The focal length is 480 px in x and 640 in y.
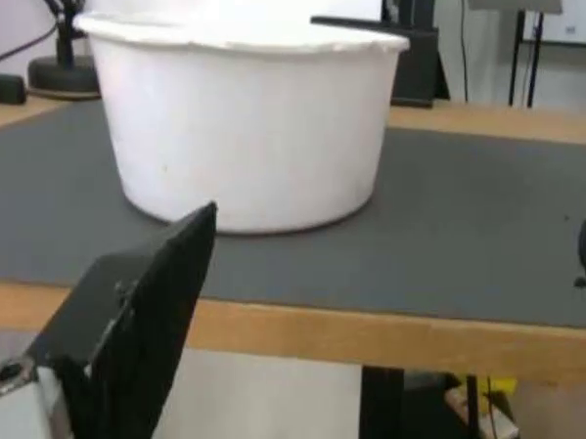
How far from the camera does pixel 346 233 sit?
33.6 cm

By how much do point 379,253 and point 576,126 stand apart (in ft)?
1.792

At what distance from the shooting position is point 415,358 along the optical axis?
0.259 m

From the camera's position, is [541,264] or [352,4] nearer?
[541,264]

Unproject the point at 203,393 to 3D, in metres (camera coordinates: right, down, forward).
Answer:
(-0.198, 0.297, 1.109)

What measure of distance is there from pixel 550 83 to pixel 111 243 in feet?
9.941

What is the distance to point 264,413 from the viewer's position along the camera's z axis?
1.101 metres

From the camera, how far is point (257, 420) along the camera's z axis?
1.107m

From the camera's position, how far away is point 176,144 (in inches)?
11.88

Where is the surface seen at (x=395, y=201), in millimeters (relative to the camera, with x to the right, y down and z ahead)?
(86, -11, 389)

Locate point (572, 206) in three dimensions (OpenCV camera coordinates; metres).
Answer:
(0.247, -0.009, 0.391)

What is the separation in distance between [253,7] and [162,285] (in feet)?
2.689

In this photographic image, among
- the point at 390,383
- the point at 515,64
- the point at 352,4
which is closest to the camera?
the point at 352,4

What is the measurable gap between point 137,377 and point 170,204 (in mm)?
231

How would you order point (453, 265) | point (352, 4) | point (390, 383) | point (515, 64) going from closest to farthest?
point (453, 265) < point (352, 4) < point (390, 383) < point (515, 64)

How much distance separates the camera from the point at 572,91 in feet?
8.969

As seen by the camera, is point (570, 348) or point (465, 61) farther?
point (465, 61)

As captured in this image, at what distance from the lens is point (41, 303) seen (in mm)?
282

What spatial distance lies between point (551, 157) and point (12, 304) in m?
0.516

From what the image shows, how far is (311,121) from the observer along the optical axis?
296 millimetres

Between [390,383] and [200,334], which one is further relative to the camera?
[390,383]

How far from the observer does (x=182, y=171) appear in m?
0.308

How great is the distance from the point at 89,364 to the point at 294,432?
1.078 meters
